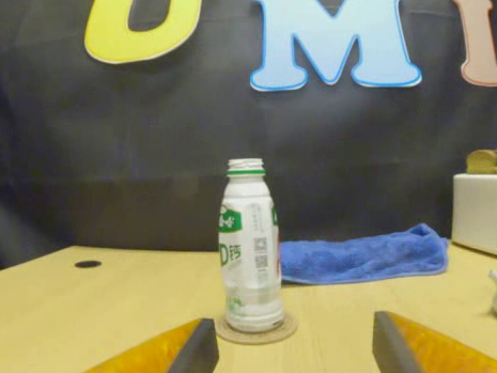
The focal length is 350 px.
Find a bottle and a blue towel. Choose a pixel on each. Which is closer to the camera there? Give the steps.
Bottle: at (248, 224), depth ≈ 34.8 cm
Blue towel: at (400, 254), depth ≈ 58.0 cm
Comparison: 34.8 < 58.0
Answer: bottle
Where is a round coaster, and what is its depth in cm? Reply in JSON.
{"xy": [281, 331], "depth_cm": 36.3}
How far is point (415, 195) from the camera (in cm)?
74.5
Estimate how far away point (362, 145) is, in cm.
73.2
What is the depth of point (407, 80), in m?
0.717
